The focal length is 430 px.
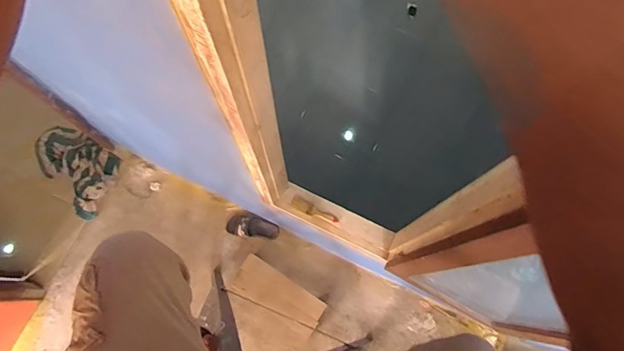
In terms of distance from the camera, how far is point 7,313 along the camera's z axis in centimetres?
185.2

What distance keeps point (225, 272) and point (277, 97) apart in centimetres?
126.0

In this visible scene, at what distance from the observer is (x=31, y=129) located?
7.027 feet

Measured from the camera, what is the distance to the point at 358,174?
8.733 feet

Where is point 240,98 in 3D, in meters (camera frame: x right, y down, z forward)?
(-0.129, -0.139, 0.783)

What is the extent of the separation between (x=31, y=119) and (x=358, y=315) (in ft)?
6.181

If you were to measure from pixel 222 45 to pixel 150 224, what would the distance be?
1746 mm

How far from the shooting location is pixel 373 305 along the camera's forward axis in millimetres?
2145

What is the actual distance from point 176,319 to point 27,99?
1.963m

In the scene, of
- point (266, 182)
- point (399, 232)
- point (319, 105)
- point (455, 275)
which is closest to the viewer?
point (266, 182)

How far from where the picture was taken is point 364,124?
2.595 meters

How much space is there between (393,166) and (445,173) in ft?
1.143

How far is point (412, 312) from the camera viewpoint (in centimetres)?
203.4

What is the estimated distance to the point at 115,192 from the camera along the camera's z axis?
2.137 metres

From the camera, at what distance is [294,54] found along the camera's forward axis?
8.973ft

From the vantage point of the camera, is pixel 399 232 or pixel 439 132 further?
pixel 439 132

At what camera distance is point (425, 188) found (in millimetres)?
2334

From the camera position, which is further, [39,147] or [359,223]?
[39,147]

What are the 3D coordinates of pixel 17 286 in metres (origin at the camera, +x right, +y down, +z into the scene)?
(-1.308, 0.492, 1.919)

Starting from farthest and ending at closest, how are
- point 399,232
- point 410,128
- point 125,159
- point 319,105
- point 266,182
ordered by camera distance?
point 319,105 → point 410,128 → point 125,159 → point 399,232 → point 266,182

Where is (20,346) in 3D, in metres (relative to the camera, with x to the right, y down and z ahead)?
(-1.362, 0.798, 2.021)

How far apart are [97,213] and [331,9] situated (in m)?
1.699

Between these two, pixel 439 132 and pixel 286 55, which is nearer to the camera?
pixel 439 132
